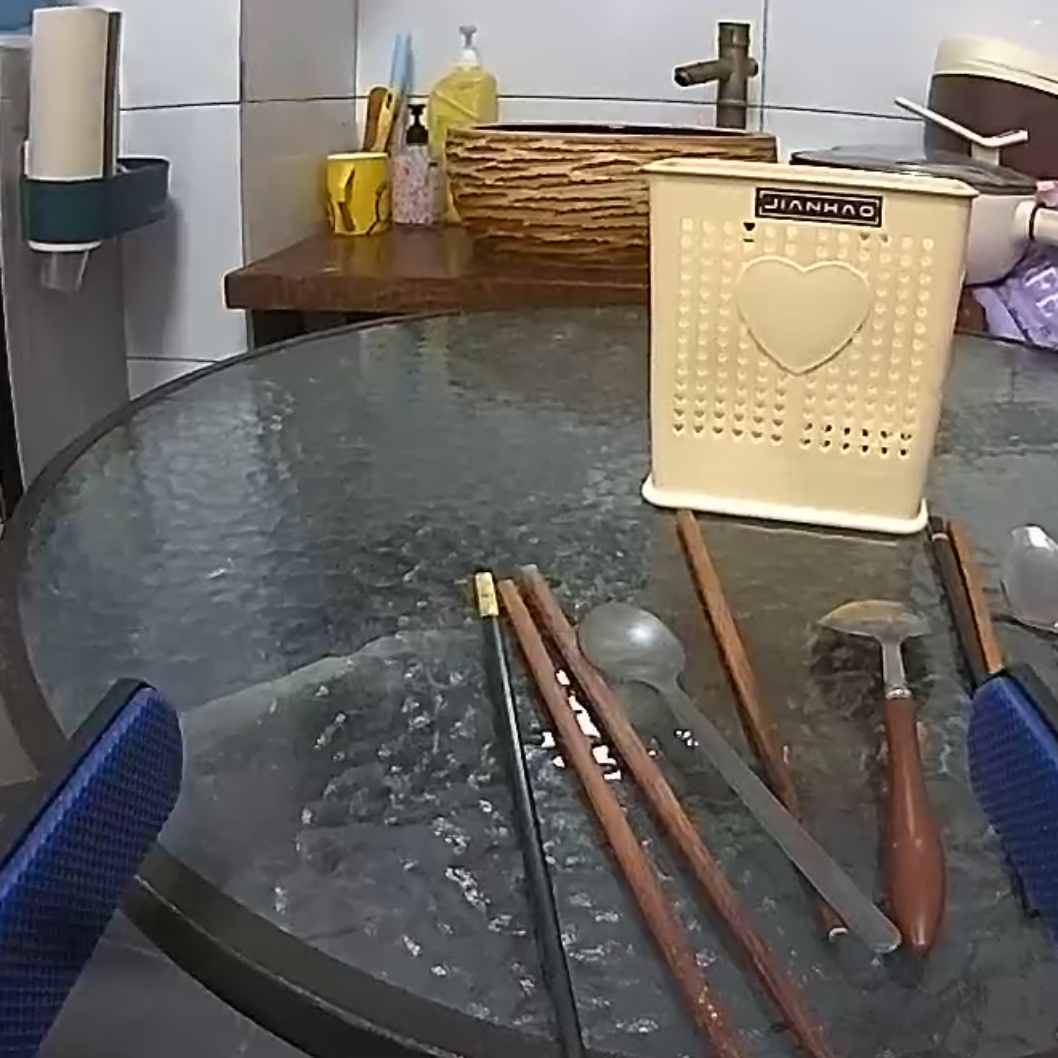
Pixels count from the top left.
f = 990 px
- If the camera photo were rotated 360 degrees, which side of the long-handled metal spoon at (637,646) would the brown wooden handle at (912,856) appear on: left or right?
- right
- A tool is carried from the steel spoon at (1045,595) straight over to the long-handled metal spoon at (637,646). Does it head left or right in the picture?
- left
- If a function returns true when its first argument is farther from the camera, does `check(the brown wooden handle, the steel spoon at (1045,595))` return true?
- no
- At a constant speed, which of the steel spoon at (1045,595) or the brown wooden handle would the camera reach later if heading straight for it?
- the steel spoon
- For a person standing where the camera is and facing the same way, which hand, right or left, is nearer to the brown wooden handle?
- right
